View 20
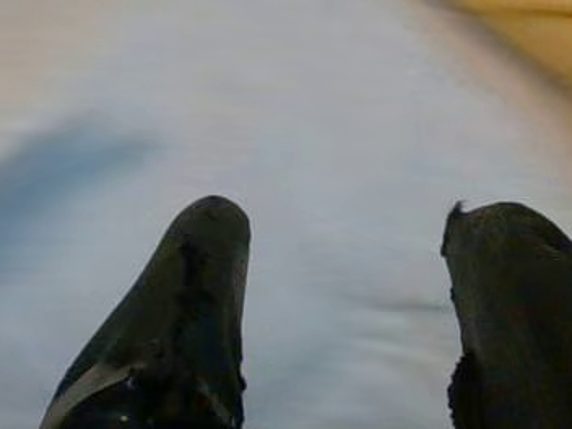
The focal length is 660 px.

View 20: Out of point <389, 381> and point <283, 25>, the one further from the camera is point <283, 25>.
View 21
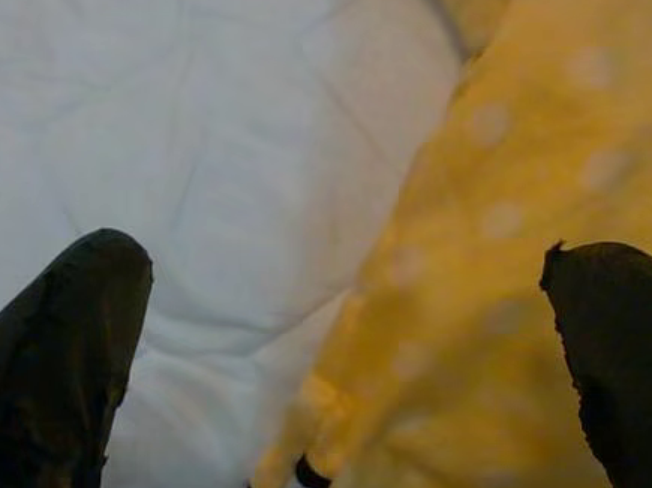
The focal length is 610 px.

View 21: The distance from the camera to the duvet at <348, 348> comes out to 18.7 cm.
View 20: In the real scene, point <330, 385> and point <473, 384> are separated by 20.7 cm, point to point.
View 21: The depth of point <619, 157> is 15.4 cm.
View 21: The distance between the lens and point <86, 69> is 23.1 cm.
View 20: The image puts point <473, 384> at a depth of 8.6 cm.
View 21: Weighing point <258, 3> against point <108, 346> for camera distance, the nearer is point <108, 346>.
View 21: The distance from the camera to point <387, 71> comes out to 22.7 cm.
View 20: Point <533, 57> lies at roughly 32.6 cm from the camera.
